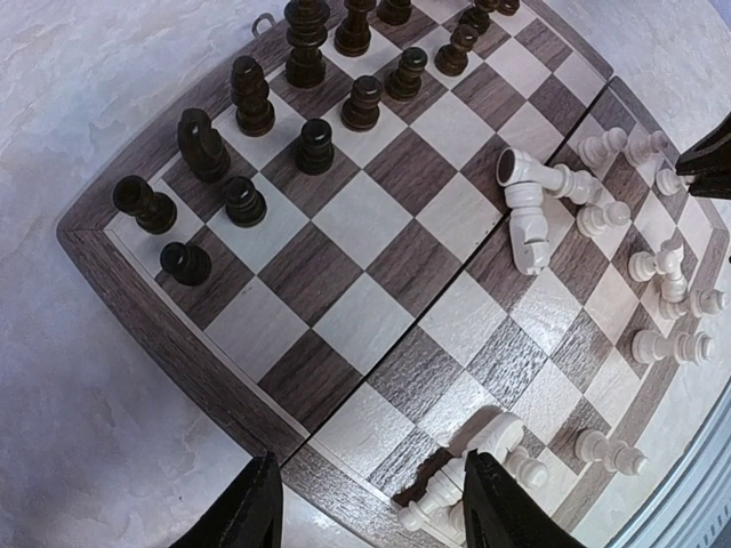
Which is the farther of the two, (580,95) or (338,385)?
(580,95)

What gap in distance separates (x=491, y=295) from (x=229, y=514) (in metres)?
0.134

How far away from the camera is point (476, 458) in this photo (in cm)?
8.9

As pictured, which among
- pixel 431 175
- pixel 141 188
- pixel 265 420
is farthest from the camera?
pixel 431 175

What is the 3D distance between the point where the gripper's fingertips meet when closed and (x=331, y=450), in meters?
0.060

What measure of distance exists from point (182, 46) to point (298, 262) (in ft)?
0.481

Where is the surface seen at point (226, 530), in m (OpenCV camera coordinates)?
(-0.026, 0.047, 0.061)

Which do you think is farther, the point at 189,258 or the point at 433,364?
the point at 433,364

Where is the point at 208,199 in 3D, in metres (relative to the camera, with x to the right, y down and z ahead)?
(-0.064, -0.031, 0.154)

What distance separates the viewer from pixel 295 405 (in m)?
0.149

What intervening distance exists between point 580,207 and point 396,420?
134 millimetres

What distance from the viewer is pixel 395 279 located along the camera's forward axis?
0.528 feet

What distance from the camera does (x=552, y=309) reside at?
171 millimetres

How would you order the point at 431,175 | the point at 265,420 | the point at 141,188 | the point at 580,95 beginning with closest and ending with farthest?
the point at 141,188 < the point at 265,420 < the point at 431,175 < the point at 580,95

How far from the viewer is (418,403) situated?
0.515 ft

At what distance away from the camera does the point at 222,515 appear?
65 mm

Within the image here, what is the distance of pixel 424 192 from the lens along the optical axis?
6.59 inches

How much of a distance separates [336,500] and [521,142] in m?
0.182

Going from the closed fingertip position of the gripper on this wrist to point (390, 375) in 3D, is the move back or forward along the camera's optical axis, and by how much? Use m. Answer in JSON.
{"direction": "forward", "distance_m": 0.062}

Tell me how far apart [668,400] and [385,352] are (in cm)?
20.8

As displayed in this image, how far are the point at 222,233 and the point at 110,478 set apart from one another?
0.450ft

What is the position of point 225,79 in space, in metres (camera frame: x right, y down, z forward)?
(-0.064, -0.088, 0.161)

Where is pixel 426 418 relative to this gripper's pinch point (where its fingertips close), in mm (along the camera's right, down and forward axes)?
(23, 8, 63)

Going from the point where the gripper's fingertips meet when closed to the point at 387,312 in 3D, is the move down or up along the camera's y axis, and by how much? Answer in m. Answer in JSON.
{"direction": "up", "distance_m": 0.036}

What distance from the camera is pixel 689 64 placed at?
0.256 meters

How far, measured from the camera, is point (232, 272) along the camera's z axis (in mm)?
152
